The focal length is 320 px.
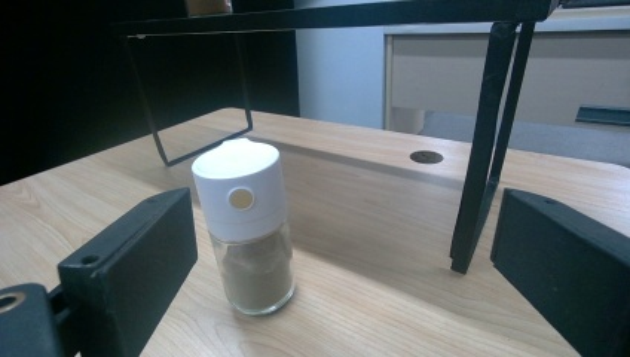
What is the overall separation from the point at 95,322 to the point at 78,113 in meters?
1.224

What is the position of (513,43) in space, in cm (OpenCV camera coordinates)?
(15.3, -10.3, 24.7)

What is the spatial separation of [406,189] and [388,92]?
1.427 meters

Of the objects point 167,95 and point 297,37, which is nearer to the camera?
point 167,95

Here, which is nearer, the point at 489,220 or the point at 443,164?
the point at 489,220

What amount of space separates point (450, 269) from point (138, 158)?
2.293ft

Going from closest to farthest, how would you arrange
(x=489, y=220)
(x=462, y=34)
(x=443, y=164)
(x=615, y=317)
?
(x=615, y=317) < (x=489, y=220) < (x=443, y=164) < (x=462, y=34)

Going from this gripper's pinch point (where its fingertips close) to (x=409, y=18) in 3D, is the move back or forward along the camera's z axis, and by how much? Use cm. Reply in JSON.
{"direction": "forward", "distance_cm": 16.0}

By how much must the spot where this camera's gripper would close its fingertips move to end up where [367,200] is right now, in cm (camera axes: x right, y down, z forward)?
(7.6, 2.9, 40.8)

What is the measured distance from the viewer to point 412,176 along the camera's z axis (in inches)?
22.84

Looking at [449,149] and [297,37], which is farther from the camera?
[297,37]

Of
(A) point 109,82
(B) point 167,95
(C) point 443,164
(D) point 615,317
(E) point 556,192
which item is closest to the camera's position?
(D) point 615,317

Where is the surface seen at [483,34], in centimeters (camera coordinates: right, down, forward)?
(76.9, -65.2, 146.1)

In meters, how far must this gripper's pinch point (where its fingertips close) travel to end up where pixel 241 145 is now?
0.218

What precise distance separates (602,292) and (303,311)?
11.71 inches

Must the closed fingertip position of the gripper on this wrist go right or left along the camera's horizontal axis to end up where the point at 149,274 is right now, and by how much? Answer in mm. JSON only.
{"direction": "left", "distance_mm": 46}

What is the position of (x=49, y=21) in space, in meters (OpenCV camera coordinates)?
(-0.761, -0.450, 0.922)

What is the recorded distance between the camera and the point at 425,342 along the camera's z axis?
29.3cm

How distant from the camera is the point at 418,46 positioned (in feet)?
5.388

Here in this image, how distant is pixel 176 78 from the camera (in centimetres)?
128.4

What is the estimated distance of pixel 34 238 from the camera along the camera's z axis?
18.92 inches

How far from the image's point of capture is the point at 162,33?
484mm

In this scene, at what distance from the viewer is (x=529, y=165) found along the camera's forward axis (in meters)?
0.581

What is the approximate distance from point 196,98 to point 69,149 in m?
0.518

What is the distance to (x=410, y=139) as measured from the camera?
738 mm

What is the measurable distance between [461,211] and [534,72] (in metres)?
1.500

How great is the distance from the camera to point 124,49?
588mm
